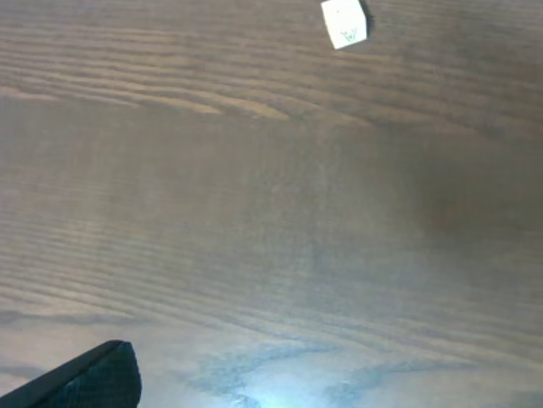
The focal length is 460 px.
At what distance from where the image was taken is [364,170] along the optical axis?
37.7cm

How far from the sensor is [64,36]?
480 mm

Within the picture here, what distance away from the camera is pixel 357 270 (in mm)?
357

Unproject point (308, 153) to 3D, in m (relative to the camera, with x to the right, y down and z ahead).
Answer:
(0.032, -0.043, 0.391)

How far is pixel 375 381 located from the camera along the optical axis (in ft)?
1.094

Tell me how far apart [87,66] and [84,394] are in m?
0.435

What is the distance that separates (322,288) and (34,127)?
0.303 meters

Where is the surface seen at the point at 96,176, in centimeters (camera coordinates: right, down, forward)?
(-14.9, -2.4, 43.1)

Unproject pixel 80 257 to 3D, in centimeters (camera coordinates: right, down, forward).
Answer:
(-15.6, 4.4, 41.4)

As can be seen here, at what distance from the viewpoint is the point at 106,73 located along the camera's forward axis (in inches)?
18.01

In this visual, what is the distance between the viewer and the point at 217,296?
37.8 cm

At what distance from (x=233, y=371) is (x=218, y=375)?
0.011m

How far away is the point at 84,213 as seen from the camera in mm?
424

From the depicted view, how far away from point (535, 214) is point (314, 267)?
0.179m

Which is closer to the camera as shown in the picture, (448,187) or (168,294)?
(448,187)

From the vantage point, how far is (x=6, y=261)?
1.404ft

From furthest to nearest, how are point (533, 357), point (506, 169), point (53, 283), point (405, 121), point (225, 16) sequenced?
point (225, 16) > point (53, 283) > point (405, 121) > point (506, 169) > point (533, 357)

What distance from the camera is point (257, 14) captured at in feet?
1.439

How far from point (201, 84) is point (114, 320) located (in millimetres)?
213

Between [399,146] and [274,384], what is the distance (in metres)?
0.212

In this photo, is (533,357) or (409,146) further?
(409,146)

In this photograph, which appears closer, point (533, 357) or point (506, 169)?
point (533, 357)

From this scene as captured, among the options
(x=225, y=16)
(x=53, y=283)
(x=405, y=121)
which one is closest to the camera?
(x=405, y=121)
